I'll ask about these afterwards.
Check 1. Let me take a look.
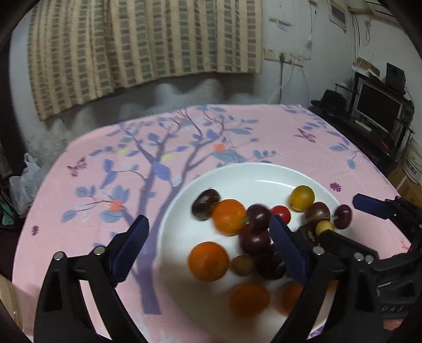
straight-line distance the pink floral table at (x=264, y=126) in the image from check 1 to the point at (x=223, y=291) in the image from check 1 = 40 cm
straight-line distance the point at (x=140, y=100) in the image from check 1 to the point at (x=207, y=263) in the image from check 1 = 92 cm
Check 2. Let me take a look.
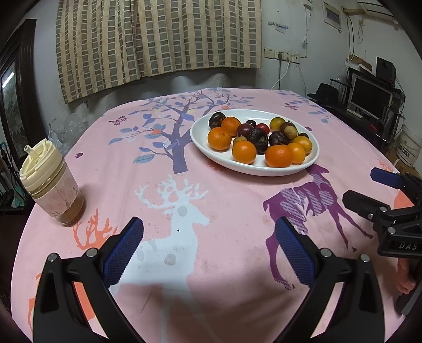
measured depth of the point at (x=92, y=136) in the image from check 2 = 38 cm
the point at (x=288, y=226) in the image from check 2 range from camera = 9 cm
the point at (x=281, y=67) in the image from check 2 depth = 96 cm
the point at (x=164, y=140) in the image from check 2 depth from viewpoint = 34 cm
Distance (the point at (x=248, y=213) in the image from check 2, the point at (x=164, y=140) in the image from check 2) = 24 cm
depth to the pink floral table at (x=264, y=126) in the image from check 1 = 42 cm
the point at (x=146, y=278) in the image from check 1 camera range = 15 cm
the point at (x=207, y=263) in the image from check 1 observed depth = 14 cm
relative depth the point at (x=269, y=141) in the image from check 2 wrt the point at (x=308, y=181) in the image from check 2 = 4 cm
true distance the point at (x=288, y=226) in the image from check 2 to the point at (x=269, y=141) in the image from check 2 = 21 cm
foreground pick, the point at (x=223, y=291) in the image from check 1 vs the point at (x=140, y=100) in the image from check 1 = the point at (x=223, y=291) in the image from check 1
